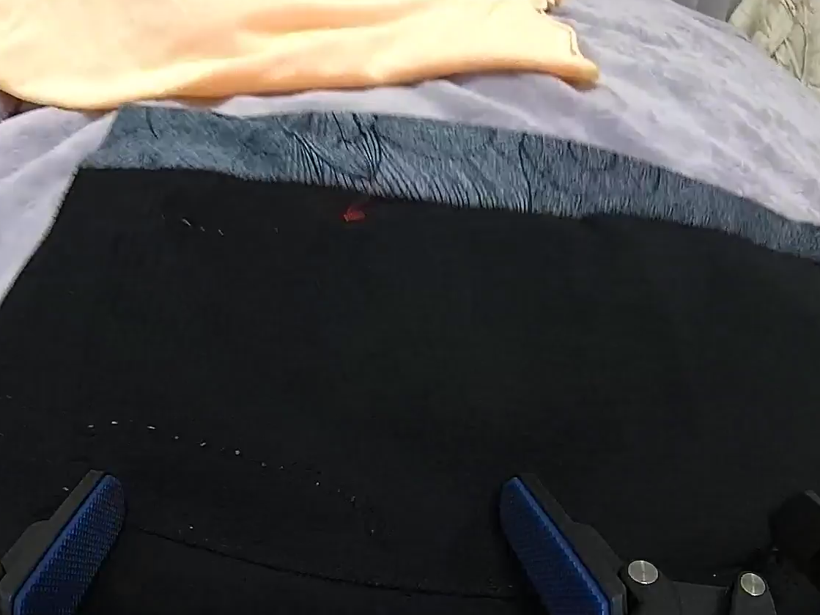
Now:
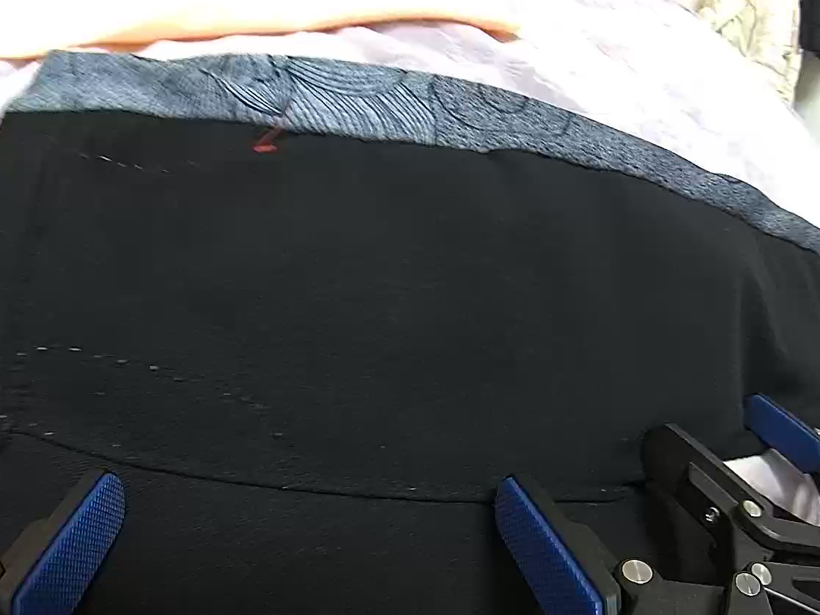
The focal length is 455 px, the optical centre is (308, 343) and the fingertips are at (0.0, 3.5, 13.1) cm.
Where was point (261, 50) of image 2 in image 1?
[344, 108]
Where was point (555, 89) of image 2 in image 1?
[639, 140]
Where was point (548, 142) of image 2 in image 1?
[641, 202]
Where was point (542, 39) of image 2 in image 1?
[618, 85]
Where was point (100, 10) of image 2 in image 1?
[171, 61]
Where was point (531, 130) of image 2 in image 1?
[624, 189]
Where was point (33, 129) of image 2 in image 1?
[108, 186]
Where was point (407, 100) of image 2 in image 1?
[498, 162]
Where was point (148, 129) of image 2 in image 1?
[229, 190]
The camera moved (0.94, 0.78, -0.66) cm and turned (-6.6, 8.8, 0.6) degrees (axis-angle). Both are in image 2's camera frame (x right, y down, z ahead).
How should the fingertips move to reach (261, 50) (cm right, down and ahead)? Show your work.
In image 1: (344, 108)
Lens distortion: too large to triangulate
Depth by eye ≈ 17.5 cm
Right of the camera ≈ -2.1 cm
Down from the camera ≈ -13.3 cm
Offset = (right, down, depth) - fingertips = (-2.1, -13.3, 17.5) - (0.0, 3.5, 13.1) = (-2.1, -16.8, 4.4) cm
Between the fingers? no
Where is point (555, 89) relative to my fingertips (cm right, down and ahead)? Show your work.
In image 1: (639, 140)
Lens distortion: too large to triangulate
Depth by eye ≈ 17.3 cm
Right of the camera ≈ 12.1 cm
Down from the camera ≈ -12.5 cm
Offset = (right, down, depth) - fingertips = (12.1, -12.5, 17.3) - (0.0, 3.5, 13.1) = (12.1, -16.0, 4.2) cm
Between the fingers? no
